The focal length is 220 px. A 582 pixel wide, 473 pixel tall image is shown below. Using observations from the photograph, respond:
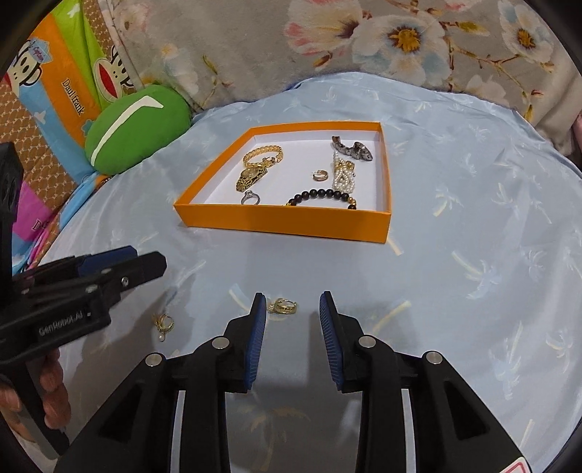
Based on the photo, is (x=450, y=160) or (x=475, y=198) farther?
(x=450, y=160)

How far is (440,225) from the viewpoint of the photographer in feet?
0.555

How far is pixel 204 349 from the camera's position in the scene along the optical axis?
70 mm

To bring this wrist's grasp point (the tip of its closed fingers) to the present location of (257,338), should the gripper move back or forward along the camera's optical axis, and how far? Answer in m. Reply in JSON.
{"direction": "back", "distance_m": 0.042}

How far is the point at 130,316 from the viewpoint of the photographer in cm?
16.1

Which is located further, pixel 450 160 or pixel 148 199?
pixel 148 199

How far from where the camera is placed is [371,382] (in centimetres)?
5.6

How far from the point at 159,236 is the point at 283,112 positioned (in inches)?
13.49

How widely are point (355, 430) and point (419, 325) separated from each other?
75 millimetres

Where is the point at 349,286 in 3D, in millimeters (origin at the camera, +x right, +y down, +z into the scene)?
(39, 29, 151)

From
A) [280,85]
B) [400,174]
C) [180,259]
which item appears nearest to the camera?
[180,259]

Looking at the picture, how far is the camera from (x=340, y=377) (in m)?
0.066

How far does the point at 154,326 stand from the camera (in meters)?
0.152

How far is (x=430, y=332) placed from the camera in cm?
11.5

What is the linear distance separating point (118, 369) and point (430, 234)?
0.962ft

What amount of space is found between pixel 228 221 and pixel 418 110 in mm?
367

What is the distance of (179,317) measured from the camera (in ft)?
0.509

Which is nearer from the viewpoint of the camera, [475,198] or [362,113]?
[475,198]

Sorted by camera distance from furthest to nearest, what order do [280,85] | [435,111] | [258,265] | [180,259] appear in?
[280,85], [435,111], [180,259], [258,265]

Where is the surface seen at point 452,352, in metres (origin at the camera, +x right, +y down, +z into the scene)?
(0.099, 0.067, 0.101)

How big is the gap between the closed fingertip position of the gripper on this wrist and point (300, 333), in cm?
2.1

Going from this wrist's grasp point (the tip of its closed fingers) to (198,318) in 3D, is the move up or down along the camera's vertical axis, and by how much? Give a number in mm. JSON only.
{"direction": "down", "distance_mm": 19}

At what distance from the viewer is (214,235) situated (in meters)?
0.212

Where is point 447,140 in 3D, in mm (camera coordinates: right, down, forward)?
(240, -160, 259)

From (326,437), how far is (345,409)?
20 mm

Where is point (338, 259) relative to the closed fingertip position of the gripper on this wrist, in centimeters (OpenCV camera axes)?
(3.4, -2.5, 3.9)

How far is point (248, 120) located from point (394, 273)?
415mm
